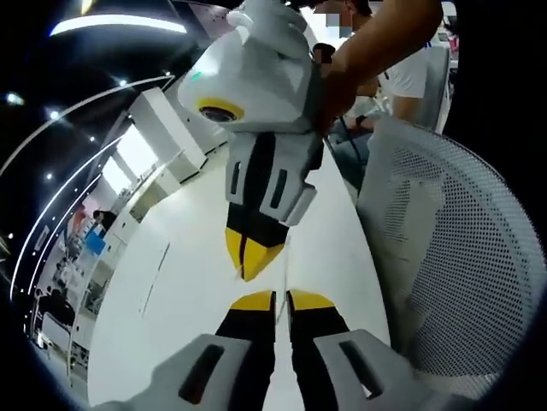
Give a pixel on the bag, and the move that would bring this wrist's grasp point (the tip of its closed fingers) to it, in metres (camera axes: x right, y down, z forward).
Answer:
(285,257), offset (0.017, 0.040, 0.188)

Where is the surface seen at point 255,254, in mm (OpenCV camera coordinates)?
(-17, 39, 140)

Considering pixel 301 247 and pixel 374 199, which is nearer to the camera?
pixel 374 199

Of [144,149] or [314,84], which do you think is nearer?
[314,84]

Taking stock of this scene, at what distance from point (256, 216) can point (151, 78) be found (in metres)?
4.778

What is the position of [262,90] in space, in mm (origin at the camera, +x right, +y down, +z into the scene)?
(-7, -54, 72)

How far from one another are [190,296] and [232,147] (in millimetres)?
353

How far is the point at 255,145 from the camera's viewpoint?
135 millimetres

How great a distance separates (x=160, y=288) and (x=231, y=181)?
0.468 metres

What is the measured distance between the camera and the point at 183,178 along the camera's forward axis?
12.554 ft

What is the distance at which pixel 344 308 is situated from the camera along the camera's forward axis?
203 millimetres

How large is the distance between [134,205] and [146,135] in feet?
7.216

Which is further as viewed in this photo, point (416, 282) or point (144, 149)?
point (144, 149)

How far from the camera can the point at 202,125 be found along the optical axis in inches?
159.88

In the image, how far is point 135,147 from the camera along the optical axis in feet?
11.847

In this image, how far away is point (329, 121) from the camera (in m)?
0.119

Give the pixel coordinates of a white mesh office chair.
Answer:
(454,257)

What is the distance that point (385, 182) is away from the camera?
0.229m

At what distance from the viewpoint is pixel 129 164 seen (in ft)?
12.548
